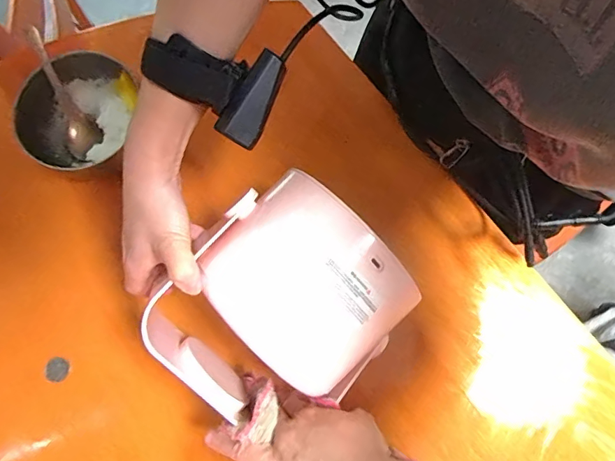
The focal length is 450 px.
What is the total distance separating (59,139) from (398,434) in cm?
45.8

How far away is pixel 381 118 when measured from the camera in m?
0.50

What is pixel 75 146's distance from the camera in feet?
1.58

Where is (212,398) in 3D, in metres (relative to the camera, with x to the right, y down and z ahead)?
(-0.076, 0.135, 0.366)

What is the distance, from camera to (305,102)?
0.51m

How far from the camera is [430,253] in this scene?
0.47 m

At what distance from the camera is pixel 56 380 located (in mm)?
457

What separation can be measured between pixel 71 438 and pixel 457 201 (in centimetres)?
45.1

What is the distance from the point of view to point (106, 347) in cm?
46.9

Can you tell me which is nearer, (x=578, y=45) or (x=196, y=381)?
(x=578, y=45)

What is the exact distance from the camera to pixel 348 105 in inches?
19.93

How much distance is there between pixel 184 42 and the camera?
297 mm

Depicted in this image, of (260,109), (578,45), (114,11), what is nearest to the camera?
(578,45)

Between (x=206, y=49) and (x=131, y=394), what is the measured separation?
339mm

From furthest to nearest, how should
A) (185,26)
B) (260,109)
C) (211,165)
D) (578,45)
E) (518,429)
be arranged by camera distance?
(211,165), (518,429), (260,109), (185,26), (578,45)

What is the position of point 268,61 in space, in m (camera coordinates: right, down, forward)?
(-0.028, -0.122, 0.327)

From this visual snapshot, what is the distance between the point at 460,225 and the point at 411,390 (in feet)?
0.58

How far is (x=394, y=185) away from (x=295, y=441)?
0.28m

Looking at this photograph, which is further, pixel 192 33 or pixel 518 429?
pixel 518 429

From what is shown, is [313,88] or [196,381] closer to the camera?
[196,381]

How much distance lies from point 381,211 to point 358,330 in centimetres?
18.4

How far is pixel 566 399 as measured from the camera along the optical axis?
0.43 m

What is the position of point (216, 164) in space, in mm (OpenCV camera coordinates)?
(-98, -72, 497)
